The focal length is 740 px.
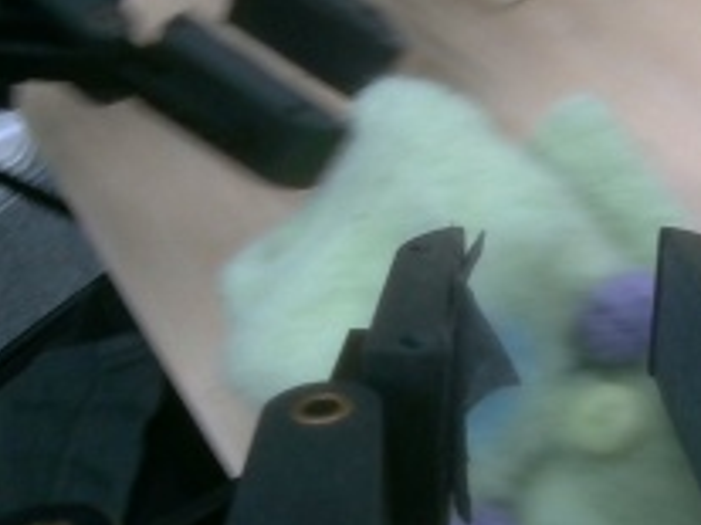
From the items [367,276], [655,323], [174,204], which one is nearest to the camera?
[655,323]

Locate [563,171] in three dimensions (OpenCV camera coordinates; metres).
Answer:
(0.039, -0.017, 0.130)

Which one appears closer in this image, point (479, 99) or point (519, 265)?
point (519, 265)

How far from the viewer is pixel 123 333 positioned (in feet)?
1.158

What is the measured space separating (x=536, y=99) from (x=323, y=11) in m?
0.065

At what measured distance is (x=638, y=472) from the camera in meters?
0.103

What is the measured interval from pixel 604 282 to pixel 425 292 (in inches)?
1.41

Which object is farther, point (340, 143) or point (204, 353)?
point (204, 353)

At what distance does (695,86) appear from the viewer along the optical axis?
7.03 inches

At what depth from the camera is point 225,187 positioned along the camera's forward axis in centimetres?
22.6

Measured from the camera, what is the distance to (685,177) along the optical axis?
16.7 centimetres

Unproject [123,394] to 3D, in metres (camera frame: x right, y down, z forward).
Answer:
(-0.087, 0.052, 0.315)

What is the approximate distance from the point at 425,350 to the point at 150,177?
18.5 cm

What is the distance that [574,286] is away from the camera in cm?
10.5

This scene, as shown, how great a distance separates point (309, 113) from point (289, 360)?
2.04 inches

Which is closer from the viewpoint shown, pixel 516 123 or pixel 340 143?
pixel 340 143

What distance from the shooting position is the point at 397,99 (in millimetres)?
134

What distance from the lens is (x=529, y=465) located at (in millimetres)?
117

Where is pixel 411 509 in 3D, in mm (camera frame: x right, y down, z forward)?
(6, 25, 74)

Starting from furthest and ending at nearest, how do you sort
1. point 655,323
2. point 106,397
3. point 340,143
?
point 106,397 > point 340,143 > point 655,323

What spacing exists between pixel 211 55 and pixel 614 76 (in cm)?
10.8

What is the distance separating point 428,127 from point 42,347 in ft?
1.319

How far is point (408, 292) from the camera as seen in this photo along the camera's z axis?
0.275ft
